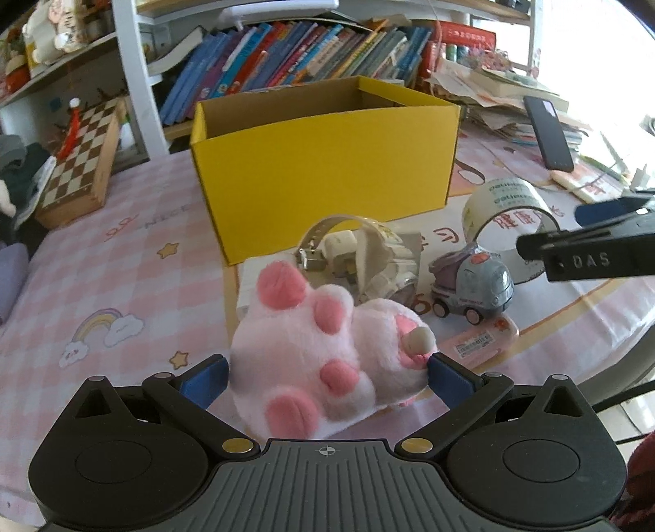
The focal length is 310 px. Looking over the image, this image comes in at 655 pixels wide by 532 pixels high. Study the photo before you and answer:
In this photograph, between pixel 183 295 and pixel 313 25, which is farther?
pixel 313 25

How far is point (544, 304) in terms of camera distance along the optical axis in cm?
21.6

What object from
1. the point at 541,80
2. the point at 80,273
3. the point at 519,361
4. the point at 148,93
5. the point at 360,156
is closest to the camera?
the point at 519,361

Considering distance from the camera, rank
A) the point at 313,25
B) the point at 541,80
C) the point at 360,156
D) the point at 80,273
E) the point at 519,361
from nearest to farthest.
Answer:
the point at 519,361 < the point at 360,156 < the point at 80,273 < the point at 313,25 < the point at 541,80

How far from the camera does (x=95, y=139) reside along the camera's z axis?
38.7cm

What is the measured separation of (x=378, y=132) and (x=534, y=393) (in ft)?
0.718

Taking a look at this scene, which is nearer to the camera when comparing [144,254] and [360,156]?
[360,156]

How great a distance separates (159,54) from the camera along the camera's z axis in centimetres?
53.0

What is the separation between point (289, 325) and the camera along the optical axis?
0.123m

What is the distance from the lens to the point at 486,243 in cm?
27.4

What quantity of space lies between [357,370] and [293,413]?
3.1cm

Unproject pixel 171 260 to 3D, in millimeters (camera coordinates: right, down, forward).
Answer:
(-158, -22, 279)

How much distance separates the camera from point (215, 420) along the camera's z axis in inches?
2.70

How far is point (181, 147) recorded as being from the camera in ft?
1.795

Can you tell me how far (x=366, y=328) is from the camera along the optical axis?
12.9cm

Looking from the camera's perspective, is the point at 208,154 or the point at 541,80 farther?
the point at 541,80

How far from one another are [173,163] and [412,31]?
623 millimetres

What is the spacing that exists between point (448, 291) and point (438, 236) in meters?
0.102

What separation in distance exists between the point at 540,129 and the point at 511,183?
1.265ft

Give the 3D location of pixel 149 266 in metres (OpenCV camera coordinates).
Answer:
(-0.184, -0.017, 0.276)

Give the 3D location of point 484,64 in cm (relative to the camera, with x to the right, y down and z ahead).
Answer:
(40.2, -56.4, 56.4)

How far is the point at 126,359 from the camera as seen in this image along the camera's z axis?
0.654 feet

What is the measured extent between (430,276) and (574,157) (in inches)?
22.99
